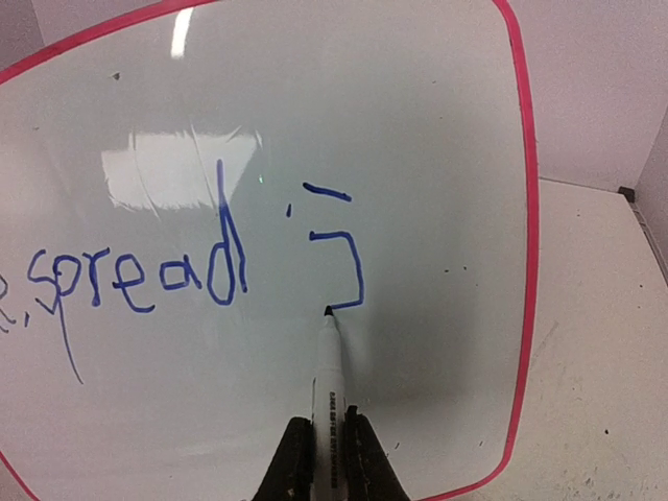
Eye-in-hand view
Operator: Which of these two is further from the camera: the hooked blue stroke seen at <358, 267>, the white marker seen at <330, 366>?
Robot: My answer is the hooked blue stroke.
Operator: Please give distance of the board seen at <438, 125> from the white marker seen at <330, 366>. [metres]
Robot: Just about 0.094 m.
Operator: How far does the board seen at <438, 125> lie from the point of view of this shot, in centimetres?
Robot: The depth is 12.4 cm.
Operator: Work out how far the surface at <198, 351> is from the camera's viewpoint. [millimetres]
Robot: That's 139 mm.
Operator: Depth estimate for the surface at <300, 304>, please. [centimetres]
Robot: 13.7 cm from the camera.
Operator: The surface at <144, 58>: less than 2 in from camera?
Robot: No
